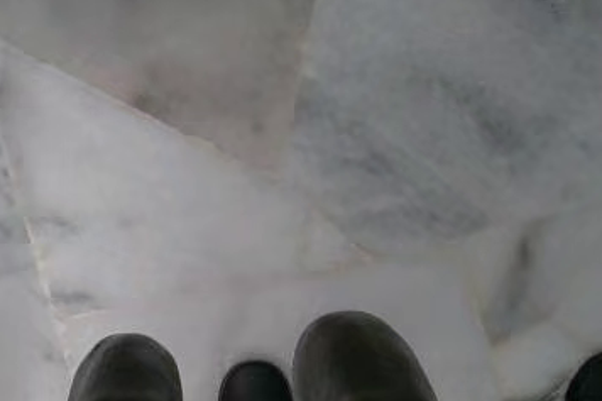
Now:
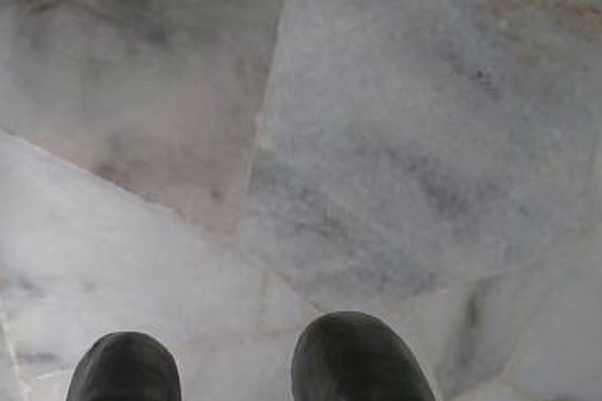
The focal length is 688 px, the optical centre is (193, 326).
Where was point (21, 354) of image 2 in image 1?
[55, 293]
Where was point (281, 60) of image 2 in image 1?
out of view
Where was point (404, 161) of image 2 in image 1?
[459, 92]
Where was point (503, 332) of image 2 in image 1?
[556, 274]
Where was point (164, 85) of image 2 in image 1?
[205, 9]
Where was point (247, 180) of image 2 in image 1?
[291, 112]
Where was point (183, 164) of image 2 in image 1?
[224, 95]
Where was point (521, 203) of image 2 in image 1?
[582, 138]
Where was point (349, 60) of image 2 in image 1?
out of view
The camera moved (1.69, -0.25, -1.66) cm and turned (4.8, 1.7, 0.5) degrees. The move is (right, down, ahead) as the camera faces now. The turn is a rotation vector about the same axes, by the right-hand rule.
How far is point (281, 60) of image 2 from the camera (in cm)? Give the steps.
Same point in image 1: out of view, so can't triangulate
Estimated depth: about 64.7 cm
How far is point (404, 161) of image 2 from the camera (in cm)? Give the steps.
Same point in image 1: (459, 92)
Lens distortion: small
With the camera's turn undone = (459, 92) rotated by (-4.8, -1.7, -0.5) degrees = (428, 155)
Shift in x = 428 - 404 = 24 px
Pixels from centre = 428 - 193 = 235 px
Depth = (focal length * move right - pixels from centre * move ahead) / shift = (688 * 1.69 - 235 * (-1.66)) / 24 = (1162.72 - (-390.1)) / 24 = 1552.82 / 24 = 64.7 cm
